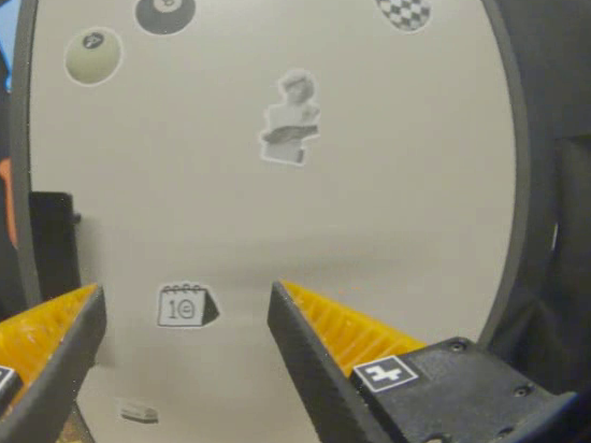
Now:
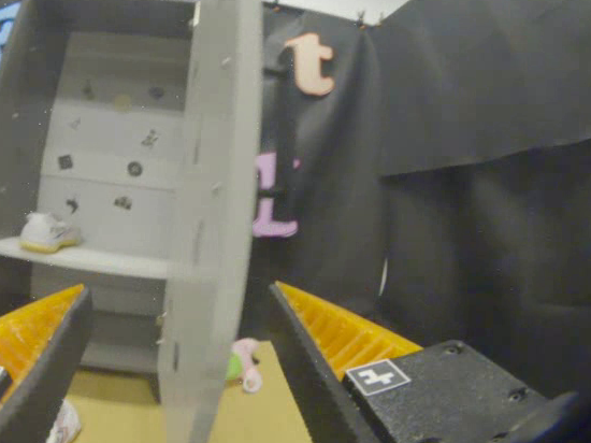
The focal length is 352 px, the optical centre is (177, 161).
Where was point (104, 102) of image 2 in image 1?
hidden
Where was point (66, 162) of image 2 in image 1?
hidden
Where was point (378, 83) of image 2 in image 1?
hidden
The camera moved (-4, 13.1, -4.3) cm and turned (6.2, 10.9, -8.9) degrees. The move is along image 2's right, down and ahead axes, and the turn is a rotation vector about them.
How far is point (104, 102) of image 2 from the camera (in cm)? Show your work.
Match in image 1: hidden, so can't triangulate
Depth: about 85.5 cm
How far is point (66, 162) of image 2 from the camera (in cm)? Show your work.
Match in image 1: hidden, so can't triangulate
Depth: about 82.0 cm
